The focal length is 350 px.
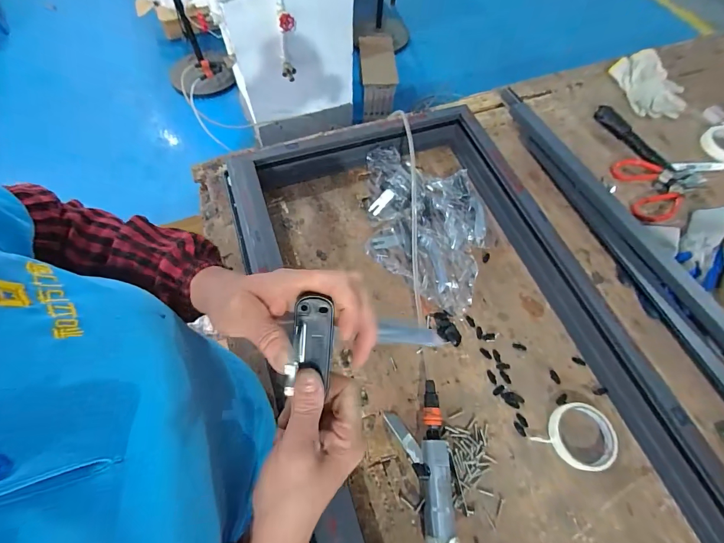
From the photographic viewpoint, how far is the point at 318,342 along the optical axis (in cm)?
25.6

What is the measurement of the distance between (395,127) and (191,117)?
1.875m

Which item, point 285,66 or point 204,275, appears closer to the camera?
point 204,275

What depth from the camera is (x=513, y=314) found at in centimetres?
61.5

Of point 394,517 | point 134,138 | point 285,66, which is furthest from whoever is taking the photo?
point 134,138

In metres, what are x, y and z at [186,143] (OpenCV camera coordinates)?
(-1.067, -0.778, 2.106)

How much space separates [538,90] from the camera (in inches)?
35.15

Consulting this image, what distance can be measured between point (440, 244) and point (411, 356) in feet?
0.714

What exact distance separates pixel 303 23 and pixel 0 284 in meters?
1.662

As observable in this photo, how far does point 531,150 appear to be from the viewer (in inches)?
30.35

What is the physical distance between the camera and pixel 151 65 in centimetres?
226.5

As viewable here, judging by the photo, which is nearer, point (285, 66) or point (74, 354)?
point (74, 354)

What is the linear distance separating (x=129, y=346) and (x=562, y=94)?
105.7cm

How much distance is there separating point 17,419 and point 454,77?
2.816 m

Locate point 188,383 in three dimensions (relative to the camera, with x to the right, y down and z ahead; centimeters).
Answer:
(-13.4, 8.7, 26.6)

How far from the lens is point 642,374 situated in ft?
1.710

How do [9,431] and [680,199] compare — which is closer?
[9,431]

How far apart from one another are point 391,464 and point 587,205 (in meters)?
0.619

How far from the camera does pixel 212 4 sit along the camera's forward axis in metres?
1.266

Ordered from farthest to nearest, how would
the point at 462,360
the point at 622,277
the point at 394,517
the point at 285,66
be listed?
1. the point at 285,66
2. the point at 622,277
3. the point at 462,360
4. the point at 394,517

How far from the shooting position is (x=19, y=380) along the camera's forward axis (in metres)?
0.175

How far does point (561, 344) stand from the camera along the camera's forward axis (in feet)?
1.942

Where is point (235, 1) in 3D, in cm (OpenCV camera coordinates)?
(-45.2, -96.9, 124.7)
